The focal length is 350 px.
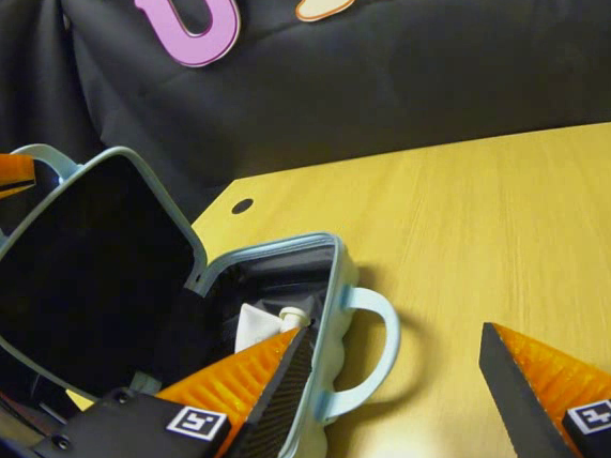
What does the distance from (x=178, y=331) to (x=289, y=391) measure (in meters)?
0.346

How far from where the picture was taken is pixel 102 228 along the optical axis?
35.9cm

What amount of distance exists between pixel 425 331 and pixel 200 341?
284 millimetres

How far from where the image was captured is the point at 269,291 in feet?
1.595

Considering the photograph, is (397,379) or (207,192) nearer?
(397,379)

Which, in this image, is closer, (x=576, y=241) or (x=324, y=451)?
(x=324, y=451)

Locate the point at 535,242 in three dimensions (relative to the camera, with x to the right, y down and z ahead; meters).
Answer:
(0.278, 0.025, 0.352)

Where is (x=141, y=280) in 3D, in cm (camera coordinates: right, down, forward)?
(-21.2, 7.7, 39.9)

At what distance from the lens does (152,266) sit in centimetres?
41.7

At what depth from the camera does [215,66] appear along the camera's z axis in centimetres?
70.3

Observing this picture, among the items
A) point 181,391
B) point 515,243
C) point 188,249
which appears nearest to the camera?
point 181,391

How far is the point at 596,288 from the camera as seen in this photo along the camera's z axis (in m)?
0.260

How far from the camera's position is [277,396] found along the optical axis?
0.106m

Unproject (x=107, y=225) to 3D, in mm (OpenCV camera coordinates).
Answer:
(-244, 2, 367)

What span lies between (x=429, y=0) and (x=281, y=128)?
0.449 meters

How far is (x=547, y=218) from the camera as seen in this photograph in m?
0.367

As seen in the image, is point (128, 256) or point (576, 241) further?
point (128, 256)

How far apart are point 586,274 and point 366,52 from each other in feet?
1.820

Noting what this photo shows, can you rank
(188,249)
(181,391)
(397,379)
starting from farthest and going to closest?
(188,249), (397,379), (181,391)

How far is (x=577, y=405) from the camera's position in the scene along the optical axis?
0.064 metres

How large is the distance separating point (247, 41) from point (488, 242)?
0.644m

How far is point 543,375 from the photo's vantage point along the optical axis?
0.283ft

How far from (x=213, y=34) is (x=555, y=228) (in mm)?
787
